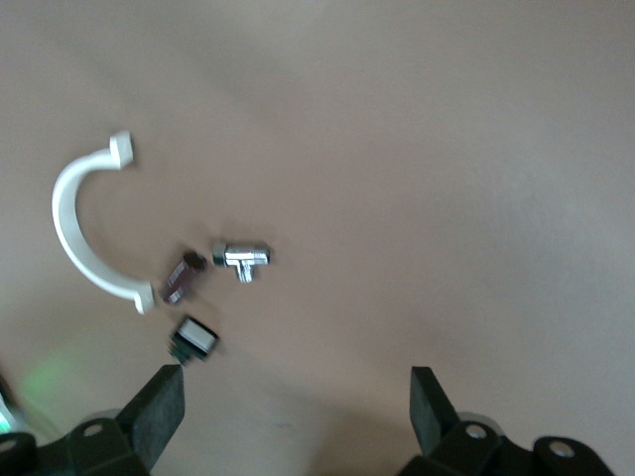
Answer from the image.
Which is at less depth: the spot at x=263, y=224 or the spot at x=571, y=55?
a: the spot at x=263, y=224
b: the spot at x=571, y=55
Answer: b
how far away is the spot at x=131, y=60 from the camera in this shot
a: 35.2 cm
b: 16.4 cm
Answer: a
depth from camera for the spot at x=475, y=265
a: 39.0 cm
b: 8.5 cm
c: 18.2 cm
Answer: a
